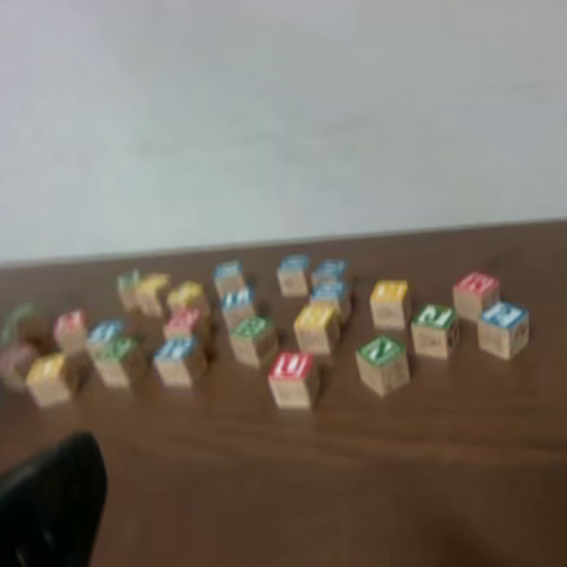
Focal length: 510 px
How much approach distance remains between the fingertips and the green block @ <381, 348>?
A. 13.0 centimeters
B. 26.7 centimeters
B. 26.7 centimeters
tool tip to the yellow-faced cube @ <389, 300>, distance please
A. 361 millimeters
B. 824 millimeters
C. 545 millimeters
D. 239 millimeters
A. 361 millimeters
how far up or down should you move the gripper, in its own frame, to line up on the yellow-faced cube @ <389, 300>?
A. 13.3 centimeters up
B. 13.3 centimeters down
B. 13.3 centimeters down
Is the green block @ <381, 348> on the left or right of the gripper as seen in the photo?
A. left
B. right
B. right
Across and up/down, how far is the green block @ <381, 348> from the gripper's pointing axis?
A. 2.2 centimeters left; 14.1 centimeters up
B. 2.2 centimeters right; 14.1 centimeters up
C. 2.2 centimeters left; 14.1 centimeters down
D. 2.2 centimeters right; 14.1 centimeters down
D. 2.2 centimeters right; 14.1 centimeters down
